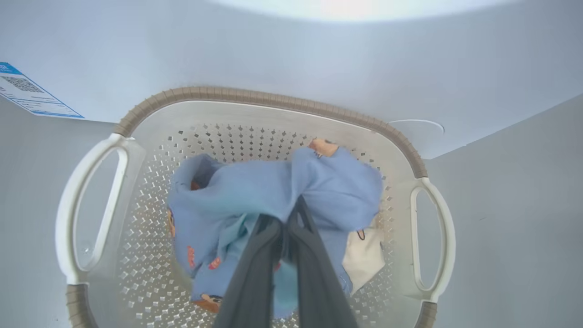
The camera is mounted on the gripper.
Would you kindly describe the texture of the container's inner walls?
The inner walls are covered with many small holes arranged in rows.

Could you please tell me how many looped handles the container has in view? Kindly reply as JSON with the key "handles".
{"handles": 2}

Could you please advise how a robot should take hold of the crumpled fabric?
Please pinch a raised fold of the fabric gently and lift it slowly so that it doesn't snag.

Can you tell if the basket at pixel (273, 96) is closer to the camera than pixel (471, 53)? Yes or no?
No

